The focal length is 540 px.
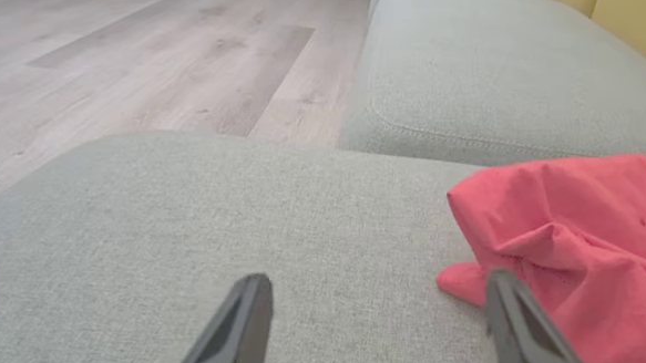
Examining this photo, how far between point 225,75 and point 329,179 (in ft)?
4.649

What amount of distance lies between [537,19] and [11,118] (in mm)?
1201

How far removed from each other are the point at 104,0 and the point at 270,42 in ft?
2.741

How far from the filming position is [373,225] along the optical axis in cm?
34.8

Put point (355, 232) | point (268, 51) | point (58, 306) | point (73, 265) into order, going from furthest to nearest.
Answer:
point (268, 51) > point (355, 232) > point (73, 265) > point (58, 306)

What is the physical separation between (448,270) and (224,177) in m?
0.189

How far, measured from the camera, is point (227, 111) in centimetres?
149.7

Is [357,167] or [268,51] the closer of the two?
[357,167]

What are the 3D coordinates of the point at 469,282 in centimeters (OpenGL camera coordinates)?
(7.7, -5.3, -27.5)

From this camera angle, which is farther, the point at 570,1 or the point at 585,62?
the point at 570,1

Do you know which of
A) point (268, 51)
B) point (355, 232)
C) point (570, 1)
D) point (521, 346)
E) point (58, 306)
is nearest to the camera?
point (521, 346)

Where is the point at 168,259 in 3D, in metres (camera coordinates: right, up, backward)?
(-0.086, -0.044, -0.309)

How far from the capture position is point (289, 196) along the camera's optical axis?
0.379 m

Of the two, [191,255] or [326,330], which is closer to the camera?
[326,330]

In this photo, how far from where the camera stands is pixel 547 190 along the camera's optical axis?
0.867 ft

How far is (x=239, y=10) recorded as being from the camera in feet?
8.495

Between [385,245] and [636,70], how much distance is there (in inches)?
29.24

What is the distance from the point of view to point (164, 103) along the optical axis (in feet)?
4.955

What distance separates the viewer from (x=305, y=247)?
0.321 m

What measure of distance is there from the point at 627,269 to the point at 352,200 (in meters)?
0.196

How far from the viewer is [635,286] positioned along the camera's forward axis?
211 mm

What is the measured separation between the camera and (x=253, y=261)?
307 millimetres

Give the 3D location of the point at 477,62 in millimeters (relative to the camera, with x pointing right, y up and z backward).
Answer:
(220, 170, -777)
